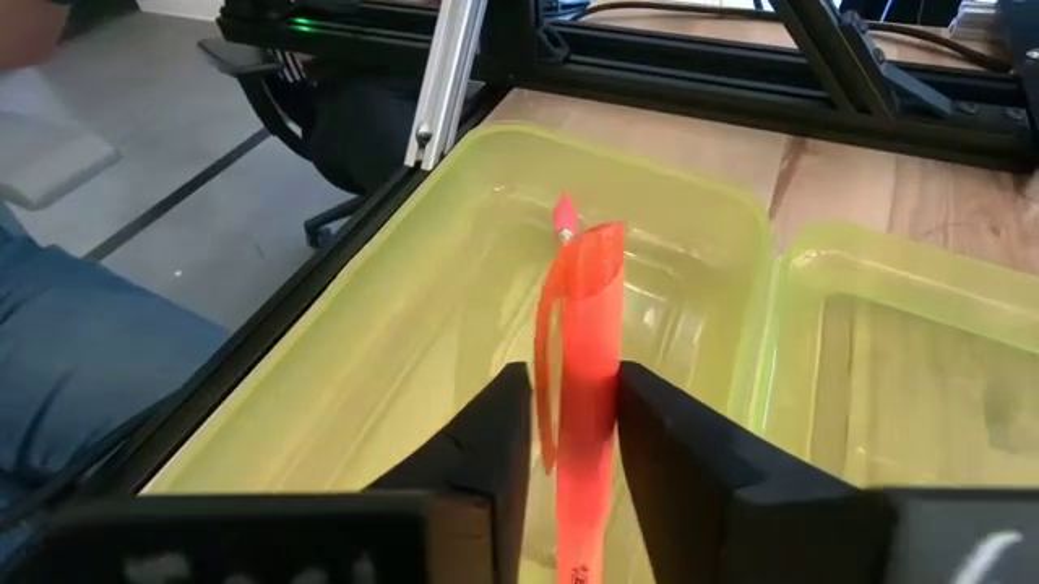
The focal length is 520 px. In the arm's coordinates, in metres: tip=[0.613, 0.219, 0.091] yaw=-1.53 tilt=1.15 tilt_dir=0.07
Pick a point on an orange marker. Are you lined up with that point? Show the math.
Orange marker: pixel (583, 365)
Where the gripper would land if lowered straight down: (579, 381)
Offset right in the picture ~ 0.001 m
Offset up in the picture ~ -0.006 m, ignoring height (the point only appears above the landing spot because of the viewpoint)
Picture right, in the arm's axes = (cos(yaw), sin(yaw)) = (cos(-1.53), sin(-1.53)) = (0.041, -0.999)
Picture up, in the arm's axes = (-sin(yaw), cos(yaw)) = (0.999, 0.041)
Move = offset right * picture right + offset up * picture up = 0.001 * (0.041, -0.999) + (-0.006) * (0.999, 0.041) = (-0.006, -0.001) m
New position = tip + move = (0.613, 0.219) + (-0.006, -0.001) = (0.607, 0.218) m
Distance to move = sqrt((-0.006)**2 + (-0.001)**2) = 0.006 m
Lined up (within 0.02 m)? 0.006 < 0.02, so yes
